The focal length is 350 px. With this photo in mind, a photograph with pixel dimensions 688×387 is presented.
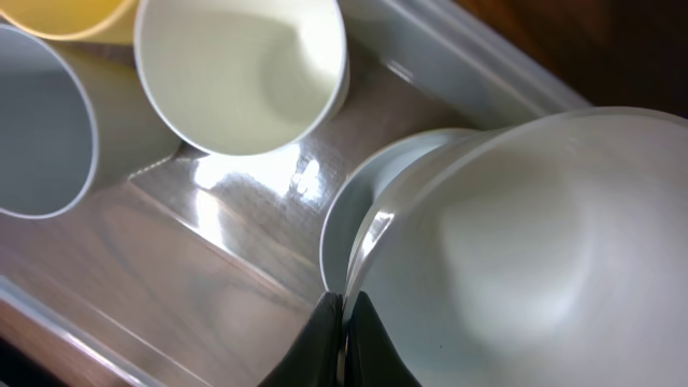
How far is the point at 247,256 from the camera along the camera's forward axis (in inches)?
9.47

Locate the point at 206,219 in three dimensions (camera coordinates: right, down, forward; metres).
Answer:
(-0.092, 0.019, 0.238)

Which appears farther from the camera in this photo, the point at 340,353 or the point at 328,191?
the point at 328,191

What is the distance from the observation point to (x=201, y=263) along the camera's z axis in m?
0.247

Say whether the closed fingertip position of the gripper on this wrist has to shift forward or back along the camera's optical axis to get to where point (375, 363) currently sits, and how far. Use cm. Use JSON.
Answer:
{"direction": "back", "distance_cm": 3.4}

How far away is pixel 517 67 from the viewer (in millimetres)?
191

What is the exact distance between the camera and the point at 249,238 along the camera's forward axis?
0.777 feet

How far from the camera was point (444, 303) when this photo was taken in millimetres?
127

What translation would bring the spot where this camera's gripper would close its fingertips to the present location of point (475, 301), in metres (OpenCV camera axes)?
(0.050, 0.005, 0.033)

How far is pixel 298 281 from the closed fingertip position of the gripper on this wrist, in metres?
0.150

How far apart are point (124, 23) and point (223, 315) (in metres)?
0.200

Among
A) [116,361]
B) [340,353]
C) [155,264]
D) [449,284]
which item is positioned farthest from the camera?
[116,361]

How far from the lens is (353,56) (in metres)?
0.200

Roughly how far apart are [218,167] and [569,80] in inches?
8.38

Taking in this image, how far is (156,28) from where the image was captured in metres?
0.126

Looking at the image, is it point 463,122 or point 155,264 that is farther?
point 155,264

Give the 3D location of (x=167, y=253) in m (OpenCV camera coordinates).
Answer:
(-0.125, 0.044, 0.250)

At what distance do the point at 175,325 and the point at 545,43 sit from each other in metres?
0.307

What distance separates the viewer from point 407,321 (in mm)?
125

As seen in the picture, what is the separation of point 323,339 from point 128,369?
0.294 meters

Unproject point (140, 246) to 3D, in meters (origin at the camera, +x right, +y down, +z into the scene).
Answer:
(-0.146, 0.040, 0.252)

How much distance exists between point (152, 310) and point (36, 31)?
20.3 cm

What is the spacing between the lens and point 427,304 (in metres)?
0.126

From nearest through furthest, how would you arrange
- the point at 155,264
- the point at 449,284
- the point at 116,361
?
the point at 449,284 → the point at 155,264 → the point at 116,361

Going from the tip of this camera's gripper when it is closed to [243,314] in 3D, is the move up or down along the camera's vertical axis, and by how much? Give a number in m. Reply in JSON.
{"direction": "down", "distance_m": 0.054}

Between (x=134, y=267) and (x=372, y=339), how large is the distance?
24.7 cm

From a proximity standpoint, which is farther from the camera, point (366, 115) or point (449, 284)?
point (366, 115)
